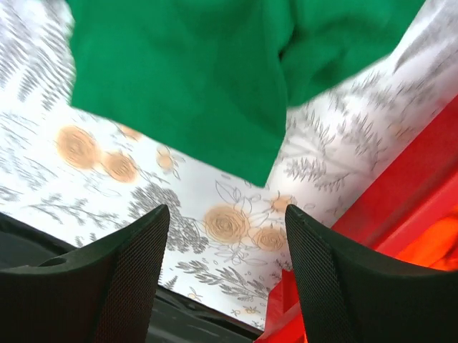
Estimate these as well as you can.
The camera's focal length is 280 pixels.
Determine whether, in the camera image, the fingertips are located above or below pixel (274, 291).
above

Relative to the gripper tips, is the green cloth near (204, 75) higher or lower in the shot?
higher

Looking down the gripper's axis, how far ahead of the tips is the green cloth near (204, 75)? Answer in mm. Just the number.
100

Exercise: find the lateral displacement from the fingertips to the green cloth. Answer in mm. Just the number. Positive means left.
17

